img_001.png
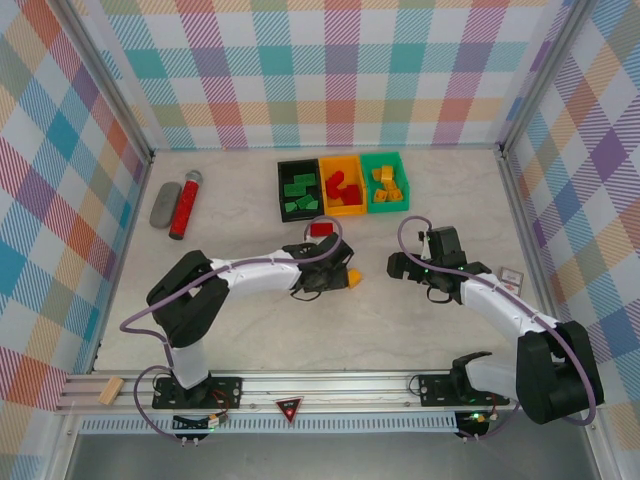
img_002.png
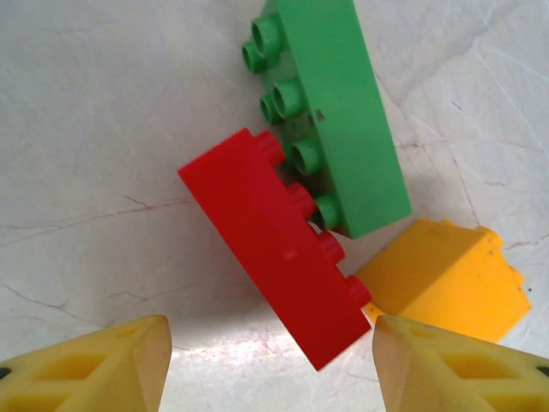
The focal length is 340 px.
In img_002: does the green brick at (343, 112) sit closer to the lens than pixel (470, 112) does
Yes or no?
yes

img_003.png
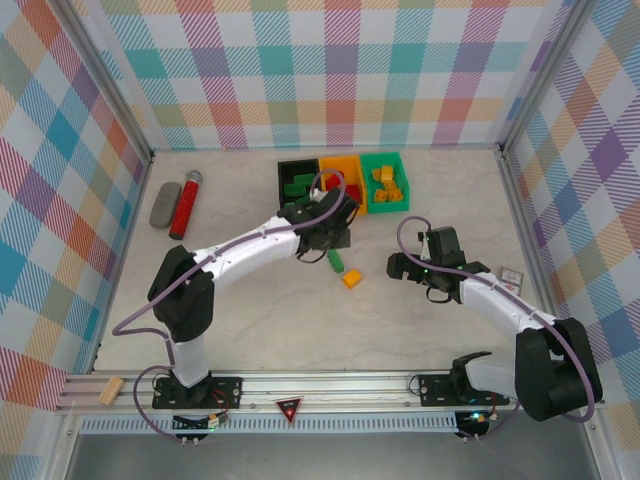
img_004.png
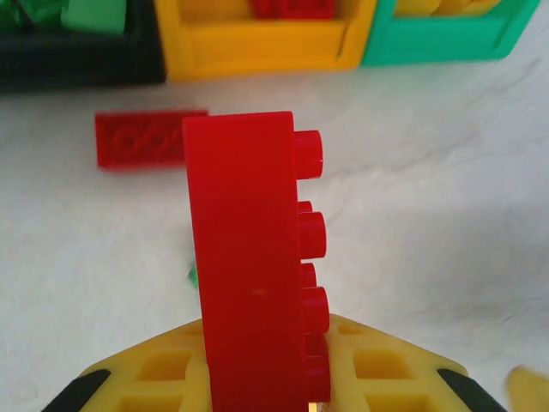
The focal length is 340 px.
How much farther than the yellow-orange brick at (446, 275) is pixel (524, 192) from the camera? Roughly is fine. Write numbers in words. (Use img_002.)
forty-three millimetres

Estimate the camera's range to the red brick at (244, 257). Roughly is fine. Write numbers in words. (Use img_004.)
fifty-five millimetres

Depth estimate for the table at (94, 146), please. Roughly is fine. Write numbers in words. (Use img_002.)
ninety-eight millimetres

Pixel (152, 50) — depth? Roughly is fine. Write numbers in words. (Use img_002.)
ninety-nine millimetres

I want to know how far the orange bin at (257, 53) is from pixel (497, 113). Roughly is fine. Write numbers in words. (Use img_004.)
two hundred eleven millimetres

